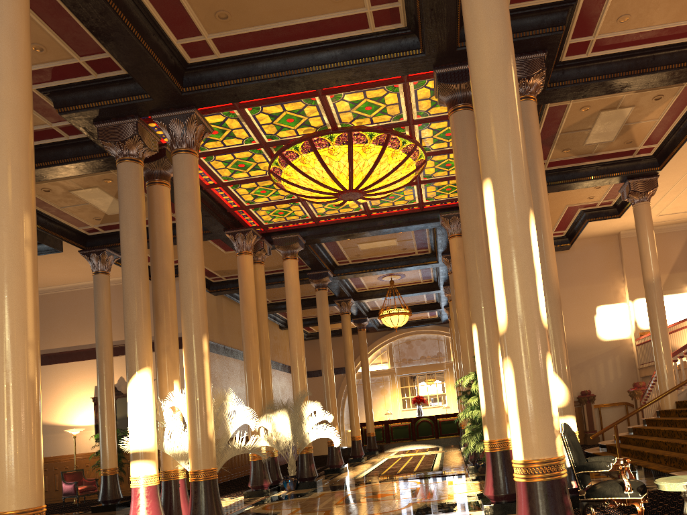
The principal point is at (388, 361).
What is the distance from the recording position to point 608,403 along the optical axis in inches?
695

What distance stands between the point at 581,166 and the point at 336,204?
204 inches

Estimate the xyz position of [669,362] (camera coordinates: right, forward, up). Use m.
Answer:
(5.85, 12.17, -0.02)

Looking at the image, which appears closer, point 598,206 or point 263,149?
point 263,149

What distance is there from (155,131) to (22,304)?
5.60m

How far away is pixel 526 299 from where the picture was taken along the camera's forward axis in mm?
4087

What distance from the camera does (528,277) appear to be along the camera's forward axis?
162 inches

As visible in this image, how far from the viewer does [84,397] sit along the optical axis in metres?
16.9

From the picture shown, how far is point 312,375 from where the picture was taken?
30094 millimetres

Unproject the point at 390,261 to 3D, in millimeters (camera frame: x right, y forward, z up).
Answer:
(-1, 17724, 3046)

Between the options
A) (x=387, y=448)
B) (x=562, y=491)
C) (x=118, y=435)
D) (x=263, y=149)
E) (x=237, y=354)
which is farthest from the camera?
(x=387, y=448)

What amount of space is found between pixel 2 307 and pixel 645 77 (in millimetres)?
8661

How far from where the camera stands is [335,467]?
16.6 meters

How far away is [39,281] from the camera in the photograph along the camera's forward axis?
16.7 meters

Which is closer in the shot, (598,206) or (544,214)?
(544,214)

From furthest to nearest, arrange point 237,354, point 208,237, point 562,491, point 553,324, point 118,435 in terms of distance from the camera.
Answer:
1. point 237,354
2. point 118,435
3. point 208,237
4. point 553,324
5. point 562,491

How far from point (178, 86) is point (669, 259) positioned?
49.4 ft

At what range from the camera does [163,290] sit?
8.91 m

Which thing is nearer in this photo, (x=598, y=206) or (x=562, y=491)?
(x=562, y=491)

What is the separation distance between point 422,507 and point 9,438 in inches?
218

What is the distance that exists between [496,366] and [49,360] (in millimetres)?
14851

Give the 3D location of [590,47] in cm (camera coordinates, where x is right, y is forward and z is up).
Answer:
(274, 816, 439)

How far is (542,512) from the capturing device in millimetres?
3926
